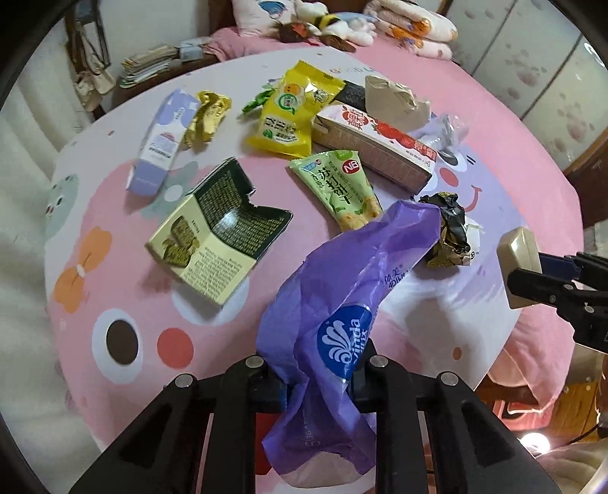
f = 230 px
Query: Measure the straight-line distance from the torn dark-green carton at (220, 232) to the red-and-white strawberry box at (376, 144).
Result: approximately 16.3 cm
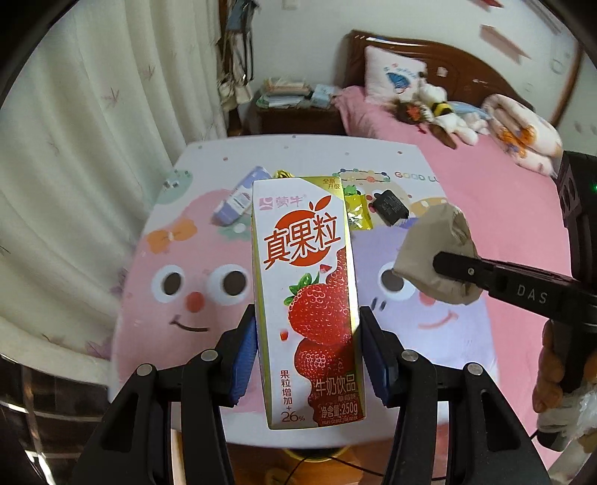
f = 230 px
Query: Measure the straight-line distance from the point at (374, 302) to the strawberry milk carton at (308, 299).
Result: approximately 26.4 cm
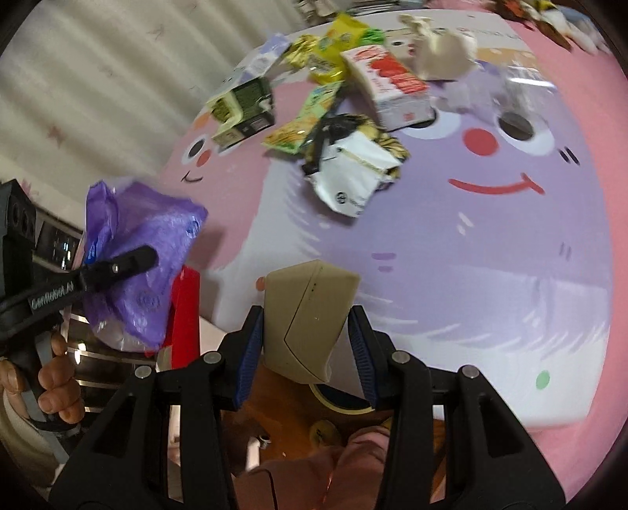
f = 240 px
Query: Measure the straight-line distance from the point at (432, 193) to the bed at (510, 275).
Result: approximately 8.2 cm
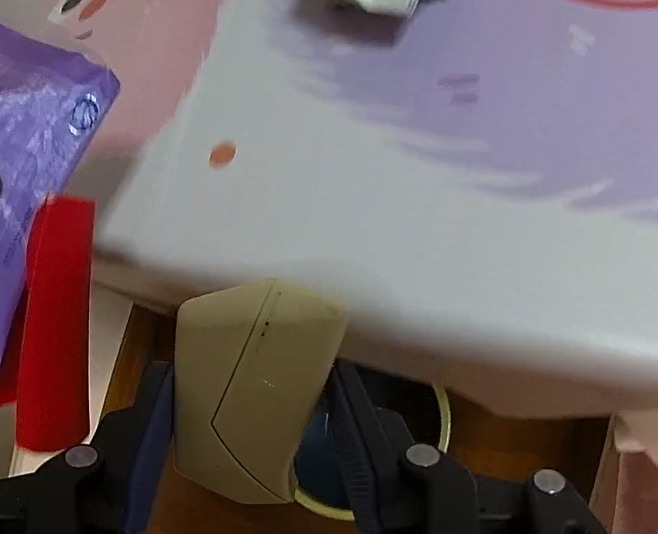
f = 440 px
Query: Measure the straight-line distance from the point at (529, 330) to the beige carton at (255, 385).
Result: approximately 8.1 cm
